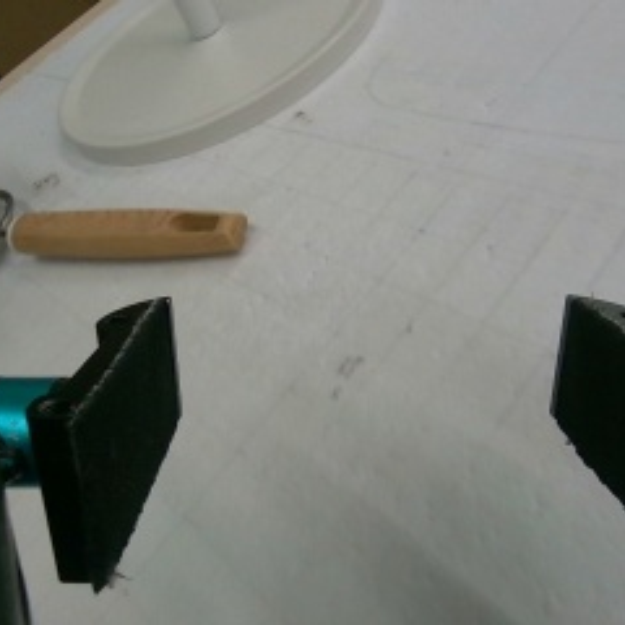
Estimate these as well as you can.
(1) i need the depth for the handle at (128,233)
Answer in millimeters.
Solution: 230 mm
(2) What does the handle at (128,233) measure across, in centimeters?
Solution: 2.1 cm
